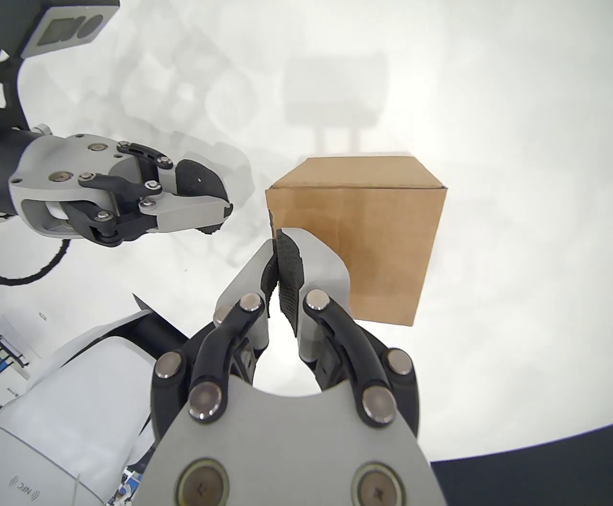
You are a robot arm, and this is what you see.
range to the point at [145, 157] (centimeters)	16
the point at [376, 29] vs the point at [423, 196] nearer	point at [423, 196]
the point at [210, 206] distance to camera (centimeters)	16
the point at [365, 262] range from camera (centimeters)	12
3D dist the point at [210, 206] to the point at [464, 385] (centimeters)	33
estimated depth of the point at [464, 385] (centimeters)	25
